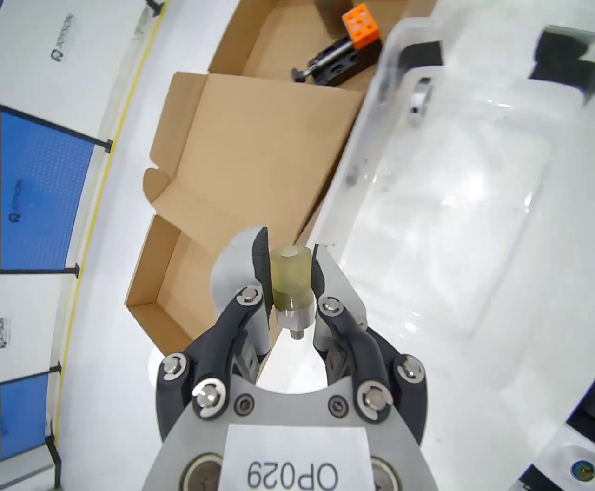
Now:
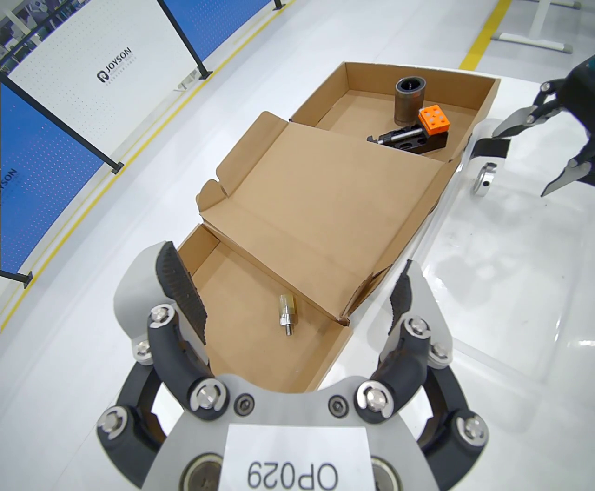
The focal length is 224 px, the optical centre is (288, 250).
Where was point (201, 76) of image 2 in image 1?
[155, 12]
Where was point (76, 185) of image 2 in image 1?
[80, 175]
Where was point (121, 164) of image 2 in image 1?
[110, 142]
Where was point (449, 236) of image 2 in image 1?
[384, 180]
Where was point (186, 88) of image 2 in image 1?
[143, 33]
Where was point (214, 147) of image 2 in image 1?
hidden
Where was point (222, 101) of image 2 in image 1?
[182, 35]
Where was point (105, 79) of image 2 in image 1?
[60, 57]
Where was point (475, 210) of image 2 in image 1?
[415, 141]
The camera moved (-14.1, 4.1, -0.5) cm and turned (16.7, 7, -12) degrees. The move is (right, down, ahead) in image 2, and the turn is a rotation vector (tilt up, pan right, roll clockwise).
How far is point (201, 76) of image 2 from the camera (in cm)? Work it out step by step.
In image 1: (155, 12)
Lens distortion: too large to triangulate
Depth by eye ≈ 245.8 cm
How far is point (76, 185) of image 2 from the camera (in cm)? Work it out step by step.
In image 1: (80, 175)
Lens distortion: too large to triangulate
Depth by eye ≈ 203.0 cm
